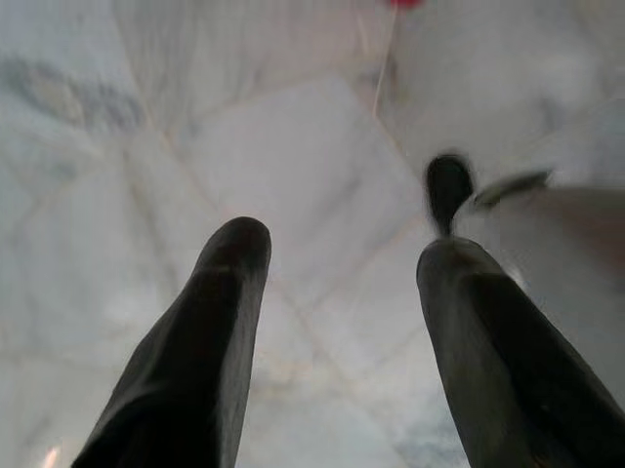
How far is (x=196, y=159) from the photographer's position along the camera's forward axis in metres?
0.645

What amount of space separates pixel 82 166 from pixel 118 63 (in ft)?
0.593

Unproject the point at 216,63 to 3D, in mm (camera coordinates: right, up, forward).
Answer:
(-154, 265, 622)

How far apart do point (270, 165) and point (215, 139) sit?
0.098 m

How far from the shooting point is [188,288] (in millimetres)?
71

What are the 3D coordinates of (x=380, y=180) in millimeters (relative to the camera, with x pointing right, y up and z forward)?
(102, 81, 616)

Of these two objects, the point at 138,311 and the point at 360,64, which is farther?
the point at 138,311

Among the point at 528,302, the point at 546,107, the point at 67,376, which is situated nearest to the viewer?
the point at 528,302

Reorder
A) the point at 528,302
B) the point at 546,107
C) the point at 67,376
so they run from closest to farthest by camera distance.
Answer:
the point at 528,302 < the point at 546,107 < the point at 67,376

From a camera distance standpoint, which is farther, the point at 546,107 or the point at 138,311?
the point at 138,311

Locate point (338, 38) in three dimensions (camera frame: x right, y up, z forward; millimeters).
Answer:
(36, 292, 595)

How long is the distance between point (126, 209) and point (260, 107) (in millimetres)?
285

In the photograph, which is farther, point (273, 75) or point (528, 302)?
point (273, 75)

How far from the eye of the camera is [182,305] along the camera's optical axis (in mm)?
66

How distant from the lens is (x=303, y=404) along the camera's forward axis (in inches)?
26.72

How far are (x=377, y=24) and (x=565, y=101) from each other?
11.79 inches

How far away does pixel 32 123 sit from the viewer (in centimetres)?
67.3

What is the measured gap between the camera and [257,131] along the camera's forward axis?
0.627 m

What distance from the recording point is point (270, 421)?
2.265 ft

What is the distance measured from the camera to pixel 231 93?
62.4 cm

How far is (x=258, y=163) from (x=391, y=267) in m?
0.268

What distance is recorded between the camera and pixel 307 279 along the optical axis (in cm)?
64.9

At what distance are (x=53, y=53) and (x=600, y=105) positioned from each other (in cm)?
85.8
